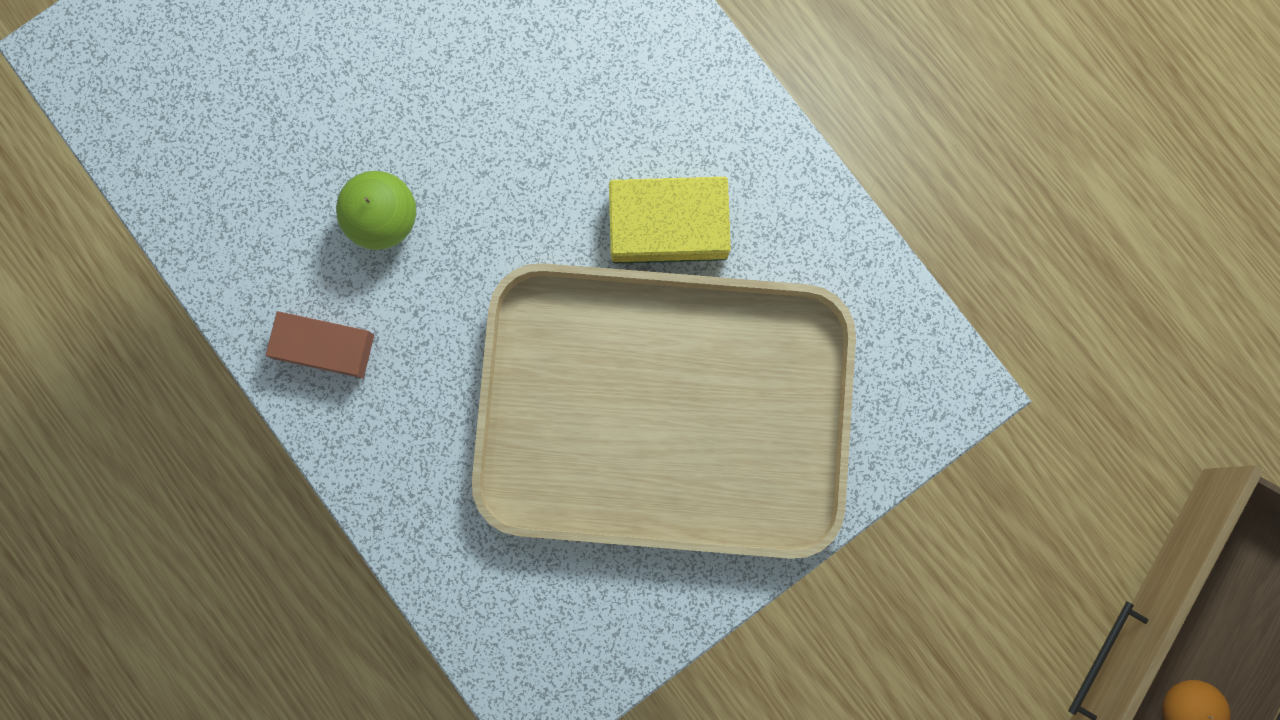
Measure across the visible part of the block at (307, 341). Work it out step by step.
Physical size ≈ 8.3 cm
Endpoints: (271, 334), (369, 355)
Apparent size = sqrt((369 - 271)^2 + (355 - 334)^2) = 100 px
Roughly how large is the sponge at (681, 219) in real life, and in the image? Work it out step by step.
Physical size ≈ 9.8 cm
Endpoints: (610, 221), (729, 218)
Apparent size = sqrt((729 - 610)^2 + (221 - 218)^2) = 119 px
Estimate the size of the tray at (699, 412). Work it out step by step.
Physical size ≈ 30.4 cm
Endpoints: (480, 395), (850, 425)
Apparent size = sqrt((850 - 480)^2 + (425 - 395)^2) = 371 px
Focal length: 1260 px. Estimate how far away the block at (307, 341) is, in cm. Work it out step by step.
Distance from the camera = focal length * physical size / apparent size = 1260 * 8.3 / 100 = 104.6 cm
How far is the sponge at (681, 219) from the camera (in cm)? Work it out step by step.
Distance from the camera = focal length * physical size / apparent size = 1260 * 9.8 / 119 = 103.8 cm
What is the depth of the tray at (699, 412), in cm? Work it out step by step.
Distance from the camera = focal length * physical size / apparent size = 1260 * 30.4 / 371 = 103.2 cm
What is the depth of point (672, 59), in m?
1.087
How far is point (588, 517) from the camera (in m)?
1.039
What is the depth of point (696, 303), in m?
1.059
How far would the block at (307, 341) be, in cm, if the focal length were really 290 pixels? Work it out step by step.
Distance from the camera = focal length * physical size / apparent size = 290 * 8.3 / 100 = 24.1 cm
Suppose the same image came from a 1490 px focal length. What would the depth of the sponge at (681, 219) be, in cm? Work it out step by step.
Distance from the camera = focal length * physical size / apparent size = 1490 * 9.8 / 119 = 122.7 cm
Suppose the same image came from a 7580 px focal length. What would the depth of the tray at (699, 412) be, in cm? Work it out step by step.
Distance from the camera = focal length * physical size / apparent size = 7580 * 30.4 / 371 = 621.1 cm
